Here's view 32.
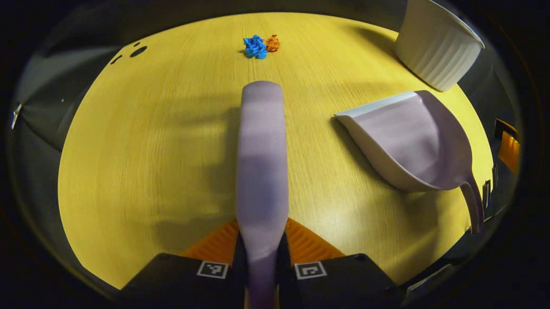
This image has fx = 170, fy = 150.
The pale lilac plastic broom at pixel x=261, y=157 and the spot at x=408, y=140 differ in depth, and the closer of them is the pale lilac plastic broom at pixel x=261, y=157.
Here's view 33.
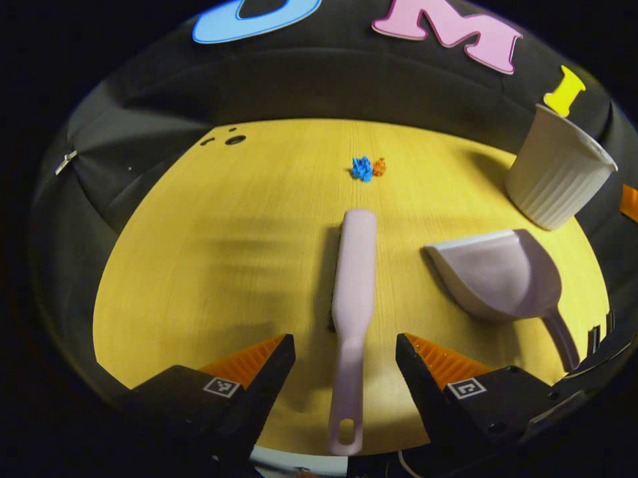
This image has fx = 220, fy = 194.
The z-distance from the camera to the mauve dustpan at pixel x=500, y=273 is 20.8 cm.
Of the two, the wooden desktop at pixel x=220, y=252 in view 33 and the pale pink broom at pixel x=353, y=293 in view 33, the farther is the wooden desktop.
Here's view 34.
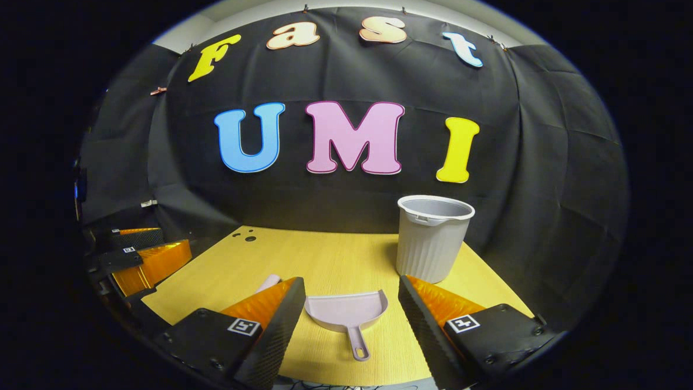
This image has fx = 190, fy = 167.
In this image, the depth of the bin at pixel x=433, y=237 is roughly 42.6 cm.
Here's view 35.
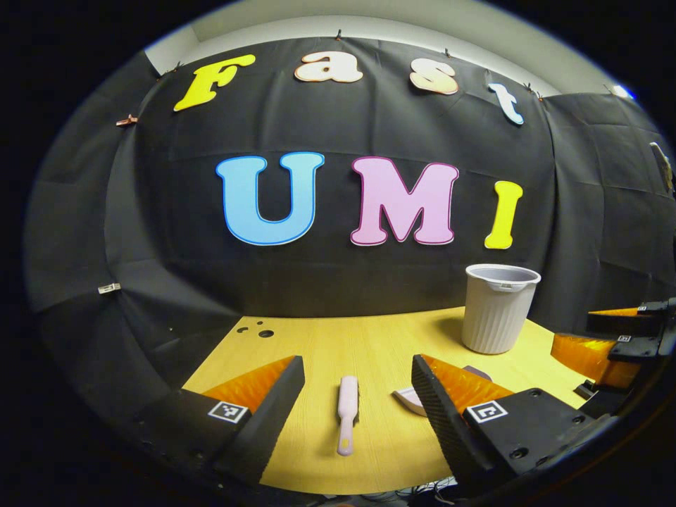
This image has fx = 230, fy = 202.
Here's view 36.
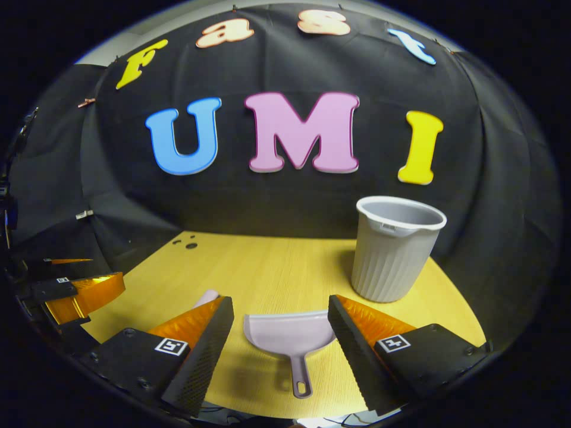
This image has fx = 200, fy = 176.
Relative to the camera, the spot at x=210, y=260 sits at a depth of 64.4 cm.
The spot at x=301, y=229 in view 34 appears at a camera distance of 84.0 cm.
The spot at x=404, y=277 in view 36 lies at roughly 36.7 cm from the camera.
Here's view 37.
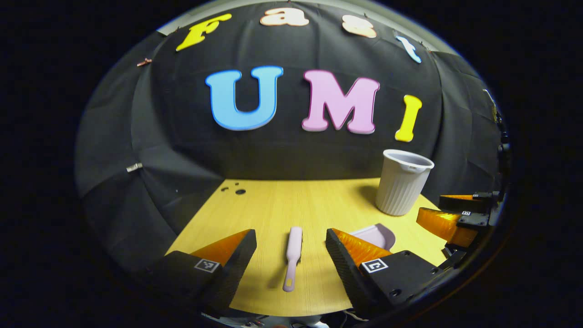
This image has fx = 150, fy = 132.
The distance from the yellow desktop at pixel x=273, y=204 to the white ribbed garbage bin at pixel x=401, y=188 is 50.9 cm.
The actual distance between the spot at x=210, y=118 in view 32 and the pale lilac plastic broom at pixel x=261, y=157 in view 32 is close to 10.1 cm.
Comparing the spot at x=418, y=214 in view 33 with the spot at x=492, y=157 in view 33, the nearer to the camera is the spot at x=418, y=214 in view 33.
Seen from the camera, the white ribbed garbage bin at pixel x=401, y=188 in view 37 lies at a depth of 39.7 cm.
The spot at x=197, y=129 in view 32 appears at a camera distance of 17.1 cm.
